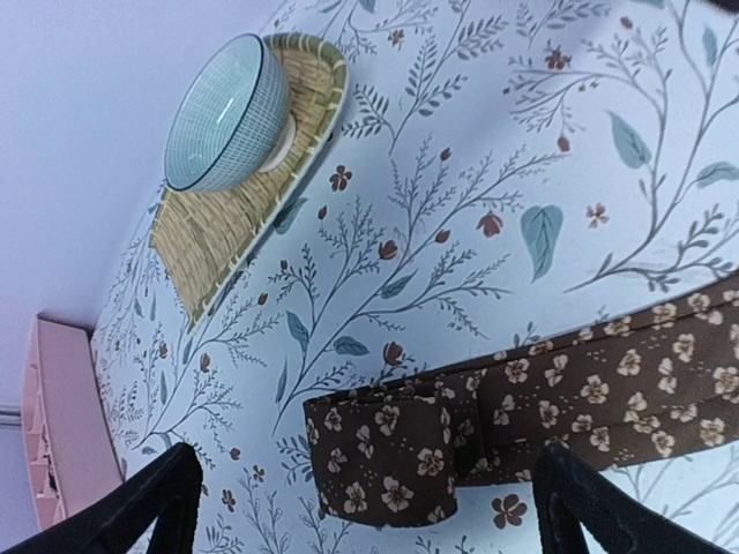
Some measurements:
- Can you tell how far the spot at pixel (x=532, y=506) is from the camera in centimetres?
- Estimated at 13.6 centimetres.
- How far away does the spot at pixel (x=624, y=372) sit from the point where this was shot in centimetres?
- Looks like 12.4 centimetres.
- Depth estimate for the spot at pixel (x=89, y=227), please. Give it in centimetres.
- It's roughly 39.6 centimetres from the lens.
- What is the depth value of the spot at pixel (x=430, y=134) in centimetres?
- The camera is 20.3 centimetres from the spot at pixel (x=430, y=134).
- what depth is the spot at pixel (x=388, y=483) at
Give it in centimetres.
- I'd estimate 12.5 centimetres.
